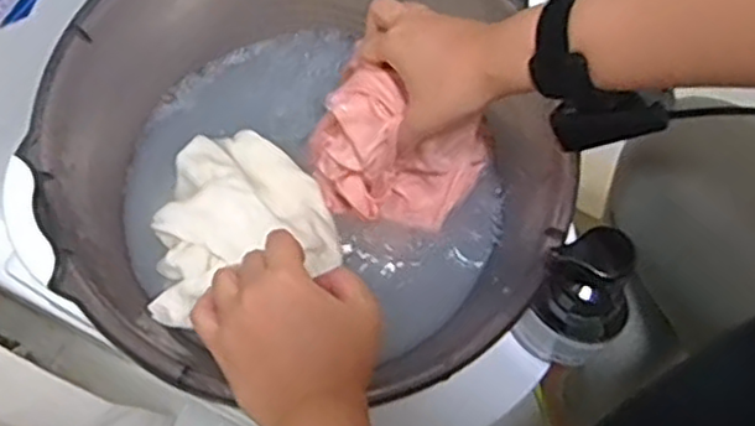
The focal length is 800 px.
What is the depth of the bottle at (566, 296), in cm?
57.1
